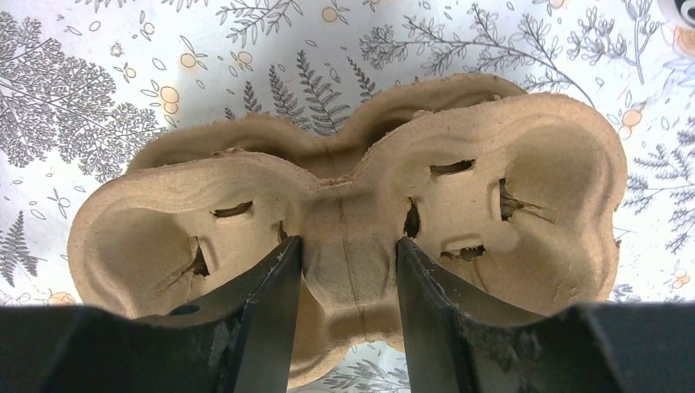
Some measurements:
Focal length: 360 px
point 129,301 compared to point 249,276, nearer ... Point 249,276.
depth at point 73,71 ... 8 inches.
dist point 474,123 to point 249,276 ... 3 inches.
estimated depth of point 379,332 ... 6 inches.
point 624,90 camera distance ... 9 inches.
point 474,123 depth from viewpoint ... 5 inches.
